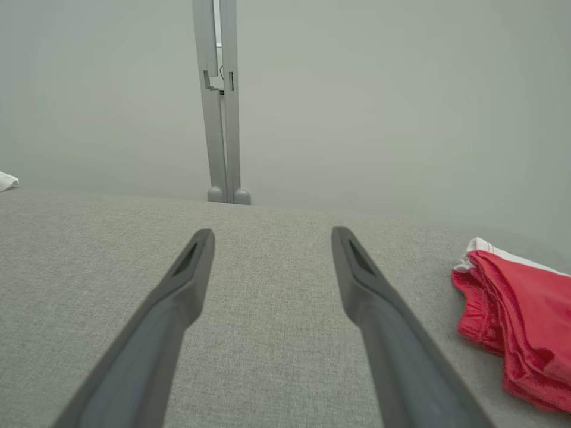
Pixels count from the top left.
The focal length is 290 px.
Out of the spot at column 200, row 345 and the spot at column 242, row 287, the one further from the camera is the spot at column 242, row 287.
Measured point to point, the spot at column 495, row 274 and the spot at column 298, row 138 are forty-six centimetres apart.
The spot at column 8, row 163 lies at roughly seventy-three centimetres from the camera.
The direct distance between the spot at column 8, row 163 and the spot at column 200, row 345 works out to ninety centimetres.
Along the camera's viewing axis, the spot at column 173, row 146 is sixty-seven centimetres out.
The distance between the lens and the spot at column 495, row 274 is twenty-six centimetres.
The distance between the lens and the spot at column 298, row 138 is sixty-three centimetres.
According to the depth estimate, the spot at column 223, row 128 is sixty-four centimetres from the camera.
